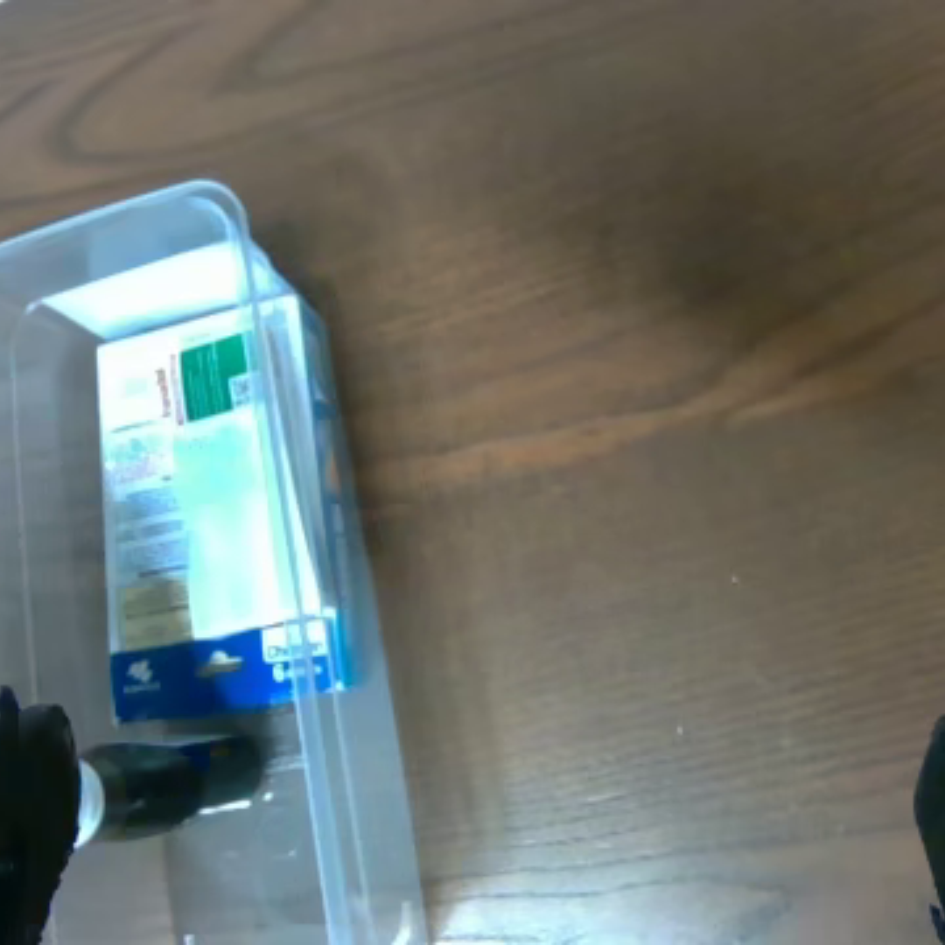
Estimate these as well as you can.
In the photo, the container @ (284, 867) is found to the left of the gripper.
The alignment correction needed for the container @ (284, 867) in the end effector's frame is 3.5 in to the left and 9.0 in down.
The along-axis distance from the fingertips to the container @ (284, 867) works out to 7.2 in.
